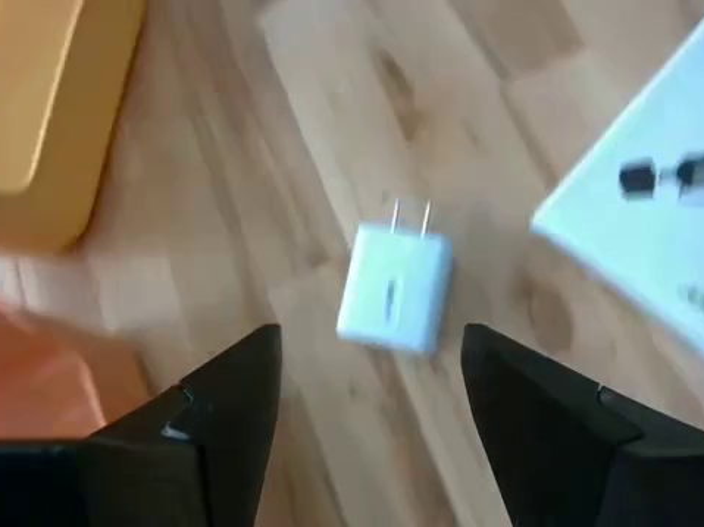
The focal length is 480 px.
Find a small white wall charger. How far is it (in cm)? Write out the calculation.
Position in the image: (401, 257)
Opposite edges: (350, 265), (447, 283)
Apparent size = sqrt((447 - 350)^2 + (283 - 265)^2) = 99 px
Physical size ≈ 4.0 cm
Depth = focal length * physical size / apparent size = 480 * 4.0 / 99 = 19.4 cm
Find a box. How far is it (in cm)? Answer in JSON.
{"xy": [673, 210], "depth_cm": 17.3}
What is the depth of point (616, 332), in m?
0.18
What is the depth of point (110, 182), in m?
0.26
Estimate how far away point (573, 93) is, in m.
0.20
